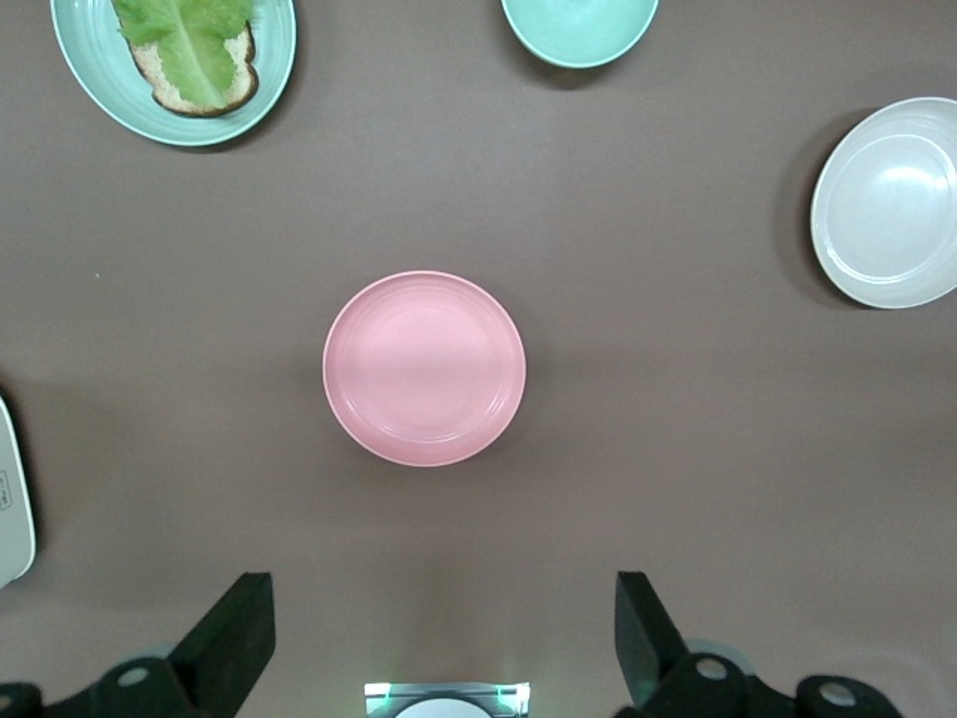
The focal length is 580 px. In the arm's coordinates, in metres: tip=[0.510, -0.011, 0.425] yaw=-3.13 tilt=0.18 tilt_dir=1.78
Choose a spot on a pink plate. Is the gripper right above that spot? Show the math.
Pink plate: pixel (423, 359)
Going straight down, the gripper lands at: (456, 315)
Error right in the image ≈ -0.035 m
Error up in the image ≈ -0.045 m
Image right, in the arm's axes = (cos(yaw), sin(yaw)) = (cos(-3.13), sin(-3.13)) = (-1.000, -0.012)
Image up, in the arm's axes = (-sin(yaw), cos(yaw)) = (0.012, -1.000)
Move = error right × image right + error up × image up = -0.035 × (-1.000, -0.012) + (-0.045) × (0.012, -1.000) = (0.034, 0.045) m
Goal = tip + move = (0.510, -0.011) + (0.034, 0.045) = (0.544, 0.034) m
Length of the move = √(0.034² + 0.045²) = 0.056 m
Lined up (within 0.02 m)? 0.056 ≥ 0.02, so no
